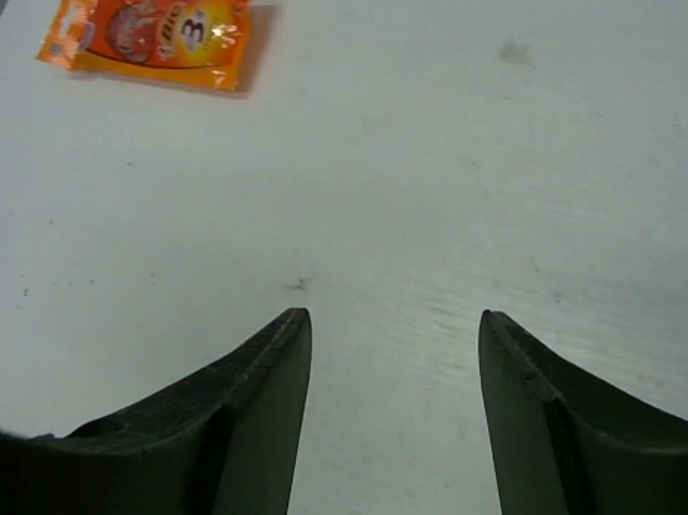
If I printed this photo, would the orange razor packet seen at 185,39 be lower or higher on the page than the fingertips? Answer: Higher
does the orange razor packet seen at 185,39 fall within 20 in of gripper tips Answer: Yes
